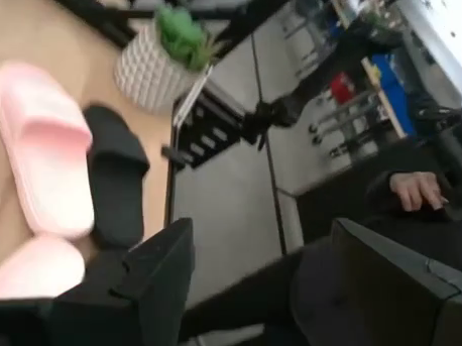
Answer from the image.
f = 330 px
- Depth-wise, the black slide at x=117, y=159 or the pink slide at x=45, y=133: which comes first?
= pink slide
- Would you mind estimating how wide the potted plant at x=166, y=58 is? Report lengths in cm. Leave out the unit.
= 12.1
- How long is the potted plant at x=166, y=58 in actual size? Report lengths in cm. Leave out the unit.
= 18.0
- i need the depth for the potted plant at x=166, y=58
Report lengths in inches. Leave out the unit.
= 21.5
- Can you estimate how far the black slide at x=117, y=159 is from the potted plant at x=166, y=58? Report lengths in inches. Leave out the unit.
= 7.6
